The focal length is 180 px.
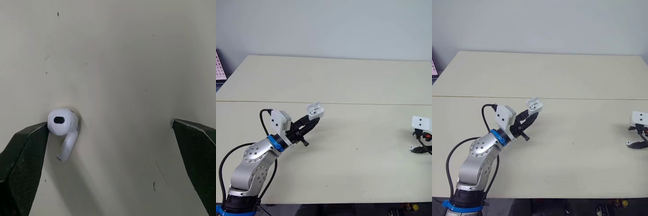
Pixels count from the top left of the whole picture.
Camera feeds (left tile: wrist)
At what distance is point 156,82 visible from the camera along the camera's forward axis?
0.340ft

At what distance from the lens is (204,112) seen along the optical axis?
10.7cm

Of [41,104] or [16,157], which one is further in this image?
[41,104]

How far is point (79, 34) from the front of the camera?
3.91 inches

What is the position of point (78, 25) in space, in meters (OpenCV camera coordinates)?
(-0.017, -0.047, 0.099)

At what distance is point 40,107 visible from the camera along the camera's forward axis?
0.104m

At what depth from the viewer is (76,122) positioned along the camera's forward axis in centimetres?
9.5

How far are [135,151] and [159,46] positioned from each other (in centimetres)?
6.2

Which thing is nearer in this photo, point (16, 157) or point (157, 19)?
point (16, 157)

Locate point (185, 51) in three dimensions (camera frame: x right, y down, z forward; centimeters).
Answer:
(4.4, -3.2, 10.2)

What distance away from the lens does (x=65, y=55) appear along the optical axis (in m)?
0.100

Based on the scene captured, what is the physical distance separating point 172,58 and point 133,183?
77 mm

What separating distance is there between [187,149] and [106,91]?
52mm

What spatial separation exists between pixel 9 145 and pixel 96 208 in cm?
7.2

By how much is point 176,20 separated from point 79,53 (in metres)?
0.058

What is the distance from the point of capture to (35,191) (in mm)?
74

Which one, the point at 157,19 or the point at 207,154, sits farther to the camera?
the point at 157,19

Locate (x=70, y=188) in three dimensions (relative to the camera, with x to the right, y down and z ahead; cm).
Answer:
(-2.3, 5.0, 10.7)

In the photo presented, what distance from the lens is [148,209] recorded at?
10.9cm

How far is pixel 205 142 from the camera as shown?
7.4 cm

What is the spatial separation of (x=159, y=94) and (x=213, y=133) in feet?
0.124
